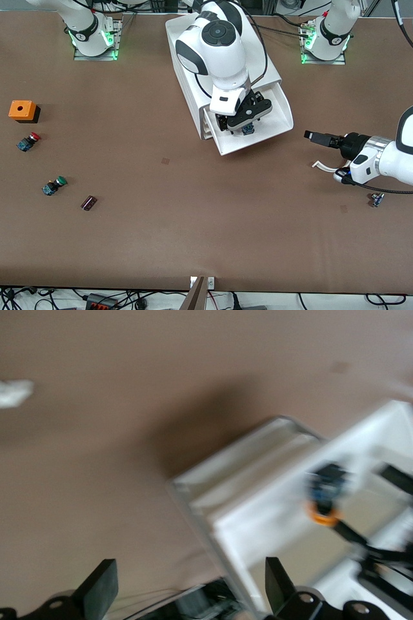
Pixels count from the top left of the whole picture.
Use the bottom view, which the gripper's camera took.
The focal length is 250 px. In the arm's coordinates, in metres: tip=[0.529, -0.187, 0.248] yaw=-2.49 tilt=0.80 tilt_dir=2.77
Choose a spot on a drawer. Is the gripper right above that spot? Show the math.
Drawer: at (257, 470)
Going straight down, the gripper lands at: (108, 400)
Gap right in the picture ≈ 0.199 m
Gap up in the picture ≈ -0.149 m
Picture right, in the arm's axes = (cos(yaw), sin(yaw)) = (cos(-2.49), sin(-2.49)) = (-0.795, -0.606)
Picture up, in the arm's axes = (-sin(yaw), cos(yaw)) = (0.606, -0.795)
Move = gap right * picture right + gap up * picture up = 0.199 * (-0.795, -0.606) + (-0.149) * (0.606, -0.795) = (-0.248, -0.002) m
New position = tip + move = (0.529, -0.187) + (-0.248, -0.002) = (0.281, -0.189) m
Distance to move = sqrt((-0.248)^2 + (-0.002)^2) = 0.248 m
Lined up (within 0.02 m)? 0.248 >= 0.02, so no
